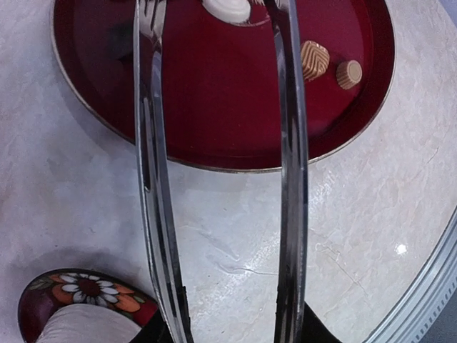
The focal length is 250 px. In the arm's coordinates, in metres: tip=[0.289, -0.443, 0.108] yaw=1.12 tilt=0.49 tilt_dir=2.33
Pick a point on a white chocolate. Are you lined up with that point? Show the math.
White chocolate: pixel (229, 11)
Going straight down, the gripper lands at: (208, 241)
Offset right in the image ≈ 0.017 m
Offset up in the image ≈ 0.172 m
Image right, in the arm's axes = (cos(yaw), sin(yaw)) = (cos(1.12), sin(1.12)) = (0.436, 0.900)
Image up, in the arm's axes = (-sin(yaw), cos(yaw)) = (-0.900, 0.436)
Move = offset right · image right + offset up · image up = 0.017 · (0.436, 0.900) + 0.172 · (-0.900, 0.436) = (-0.147, 0.090) m
Goal = tip + move = (0.289, -0.443) + (-0.147, 0.090) = (0.142, -0.353) m
Distance to move = √((-0.147)² + 0.090²) = 0.172 m
Lined up (within 0.02 m)? 0.172 ≥ 0.02, so no
